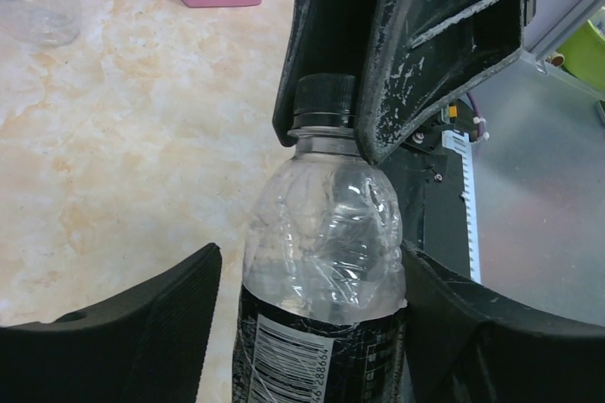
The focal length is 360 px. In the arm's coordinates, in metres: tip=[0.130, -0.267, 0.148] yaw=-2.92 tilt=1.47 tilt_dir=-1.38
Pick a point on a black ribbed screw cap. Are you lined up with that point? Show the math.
Black ribbed screw cap: pixel (324, 93)
Going straight down, the gripper lands at: (306, 248)
Gap right in the picture ~ -0.013 m, after correcting for the viewing angle (in raw pixels, the point is right of the landing spot)
Gap up in the picture ~ 0.022 m
Picture right, in the arm's axes = (cos(yaw), sin(yaw)) = (cos(-2.92), sin(-2.92)) = (-0.976, -0.220)
Picture up, in the arm's axes = (-sin(yaw), cos(yaw)) = (0.220, -0.976)
Move = gap right * picture right + gap up * picture up = -0.013 * (-0.976, -0.220) + 0.022 * (0.220, -0.976) = (0.018, -0.019) m
New position = tip + move = (0.130, -0.267) + (0.018, -0.019) = (0.148, -0.286) m
Distance to move = sqrt(0.018**2 + (-0.019)**2) = 0.026 m
Lined up (within 0.02 m)? 0.026 >= 0.02, so no
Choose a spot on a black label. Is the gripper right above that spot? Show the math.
Black label: pixel (323, 357)
Going straight down, the gripper lands at: (306, 248)
Gap right in the picture ~ -0.006 m, after correcting for the viewing angle (in raw pixels, the point is right of the landing spot)
Gap up in the picture ~ -0.048 m
Picture right, in the arm's axes = (cos(yaw), sin(yaw)) = (cos(-2.92), sin(-2.92)) = (-0.976, -0.220)
Picture up, in the arm's axes = (-sin(yaw), cos(yaw)) = (0.220, -0.976)
Move = gap right * picture right + gap up * picture up = -0.006 * (-0.976, -0.220) + (-0.048) * (0.220, -0.976) = (-0.005, 0.048) m
New position = tip + move = (0.130, -0.267) + (-0.005, 0.048) = (0.125, -0.219) m
Distance to move = sqrt((-0.005)**2 + 0.048**2) = 0.048 m
Lined up (within 0.02 m)? 0.048 >= 0.02, so no
